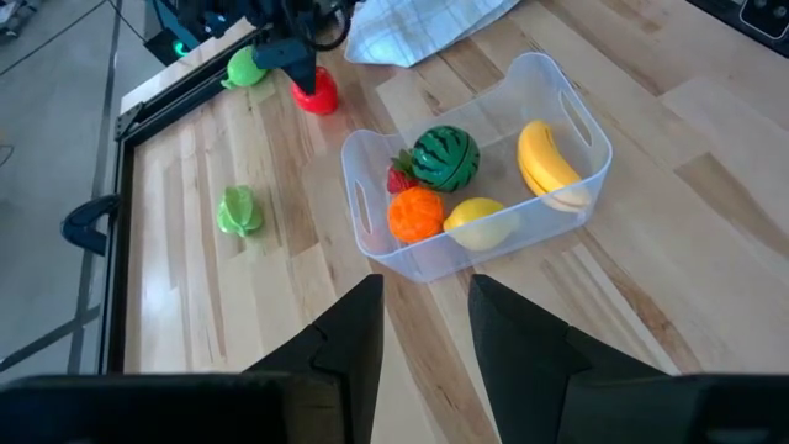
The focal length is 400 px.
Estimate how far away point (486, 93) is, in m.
0.437
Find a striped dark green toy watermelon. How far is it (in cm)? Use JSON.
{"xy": [445, 153], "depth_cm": 34.2}
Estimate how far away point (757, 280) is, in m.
0.270
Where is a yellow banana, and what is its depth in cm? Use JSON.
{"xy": [549, 173], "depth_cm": 31.8}
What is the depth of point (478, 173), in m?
0.392
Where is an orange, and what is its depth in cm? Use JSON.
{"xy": [414, 216], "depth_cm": 33.7}
